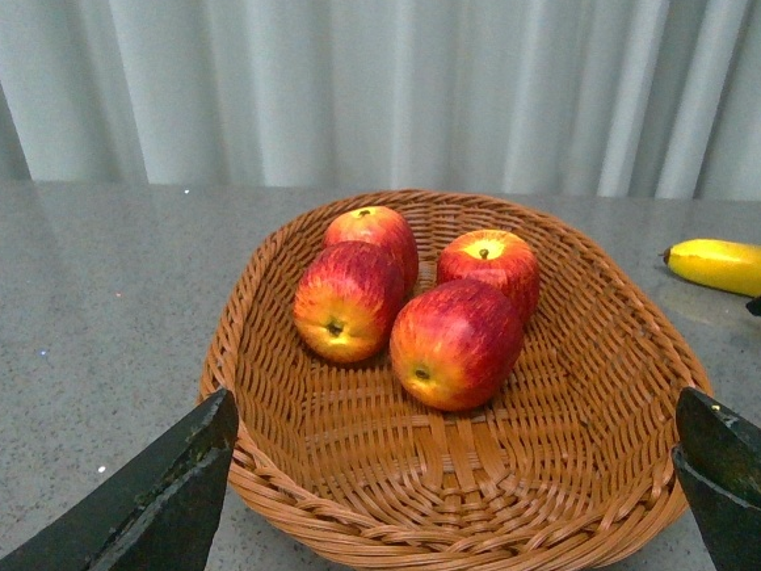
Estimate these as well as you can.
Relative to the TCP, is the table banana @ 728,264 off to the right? Yes
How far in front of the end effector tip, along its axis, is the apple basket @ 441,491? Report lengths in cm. That'd be 8.9 cm.
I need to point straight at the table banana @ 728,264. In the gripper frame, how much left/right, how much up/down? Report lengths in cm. Shift 26.6 cm right and 13.2 cm down.
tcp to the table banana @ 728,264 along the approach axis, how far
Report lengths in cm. 30.9 cm forward.
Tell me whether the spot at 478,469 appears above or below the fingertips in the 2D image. The spot at 478,469 appears below the fingertips in the 2D image.
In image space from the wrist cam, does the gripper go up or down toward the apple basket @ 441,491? It's down.
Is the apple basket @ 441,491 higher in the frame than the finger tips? No.
